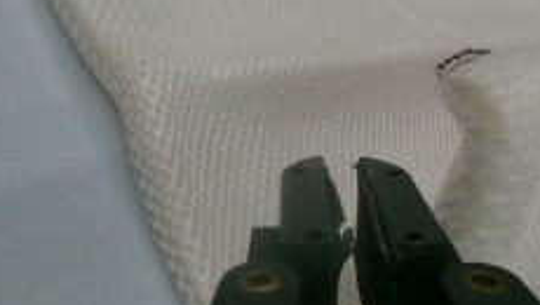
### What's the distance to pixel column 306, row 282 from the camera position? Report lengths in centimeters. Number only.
7.9

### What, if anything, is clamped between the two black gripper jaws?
Nothing

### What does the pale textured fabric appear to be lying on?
A smooth bluish-grey surface

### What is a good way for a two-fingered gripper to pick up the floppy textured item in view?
Pinch a raised fold or edge

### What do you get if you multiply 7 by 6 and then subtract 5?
Seven times six is 42, and subtracting 5 gives 37.

